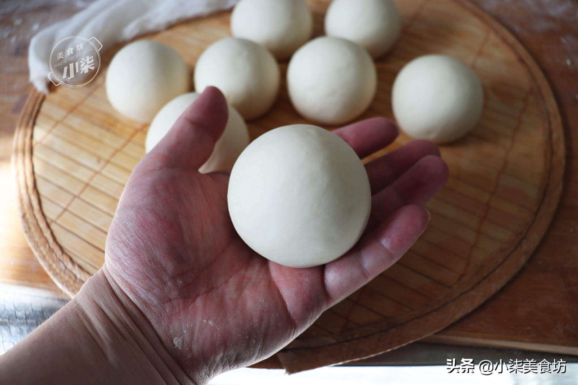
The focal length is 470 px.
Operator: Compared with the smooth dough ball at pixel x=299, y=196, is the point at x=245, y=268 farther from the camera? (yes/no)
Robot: Yes.
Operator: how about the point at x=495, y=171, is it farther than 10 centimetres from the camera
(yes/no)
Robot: Yes.
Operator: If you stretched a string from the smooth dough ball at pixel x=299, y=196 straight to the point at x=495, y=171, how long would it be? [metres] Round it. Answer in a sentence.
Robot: The distance separating the smooth dough ball at pixel x=299, y=196 and the point at x=495, y=171 is roughly 0.16 metres.
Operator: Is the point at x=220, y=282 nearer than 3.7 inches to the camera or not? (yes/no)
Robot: No.
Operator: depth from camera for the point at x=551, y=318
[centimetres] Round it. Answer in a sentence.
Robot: The point at x=551, y=318 lies at roughly 25 centimetres from the camera.
